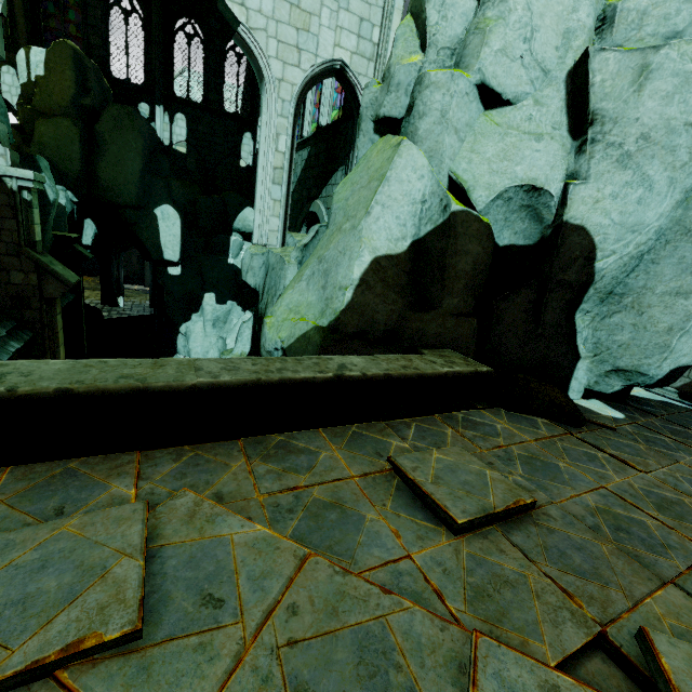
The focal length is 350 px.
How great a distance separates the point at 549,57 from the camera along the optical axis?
18.1 ft

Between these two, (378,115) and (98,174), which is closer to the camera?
(378,115)

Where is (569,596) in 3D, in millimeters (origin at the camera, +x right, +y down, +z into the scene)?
(1615, 1810, 2502)

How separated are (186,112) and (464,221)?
23.1 m

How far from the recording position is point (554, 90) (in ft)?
18.3

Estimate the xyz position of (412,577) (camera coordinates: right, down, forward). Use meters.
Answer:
(0.48, 1.66, 2.48)

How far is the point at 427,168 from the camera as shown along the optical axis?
5637 millimetres

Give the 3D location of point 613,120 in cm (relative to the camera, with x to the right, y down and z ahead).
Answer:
(392, -331, 507)

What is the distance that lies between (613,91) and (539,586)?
654cm

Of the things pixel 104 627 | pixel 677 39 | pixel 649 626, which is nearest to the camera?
pixel 104 627

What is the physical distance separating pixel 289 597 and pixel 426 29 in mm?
7668

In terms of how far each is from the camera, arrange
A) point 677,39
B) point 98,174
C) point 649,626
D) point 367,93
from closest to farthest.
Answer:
point 649,626 → point 677,39 → point 367,93 → point 98,174

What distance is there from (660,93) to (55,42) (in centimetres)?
2455

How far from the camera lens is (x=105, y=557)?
2152 mm

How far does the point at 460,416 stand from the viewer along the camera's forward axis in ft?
16.8

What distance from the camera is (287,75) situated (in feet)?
29.5

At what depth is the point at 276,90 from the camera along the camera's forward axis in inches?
351

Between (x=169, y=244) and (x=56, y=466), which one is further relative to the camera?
(x=169, y=244)

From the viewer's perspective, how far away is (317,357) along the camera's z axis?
4.54 metres

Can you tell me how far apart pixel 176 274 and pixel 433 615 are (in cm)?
2256

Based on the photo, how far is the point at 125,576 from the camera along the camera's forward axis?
6.68 feet

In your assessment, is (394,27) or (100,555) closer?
(100,555)

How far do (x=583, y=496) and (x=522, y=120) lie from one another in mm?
5686
